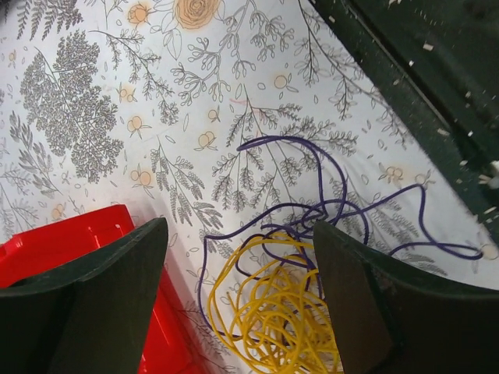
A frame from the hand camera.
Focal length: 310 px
the yellow coil seen at 279,331 left or right of hand: Right
depth reading for the yellow coil seen at 279,331: 200 mm
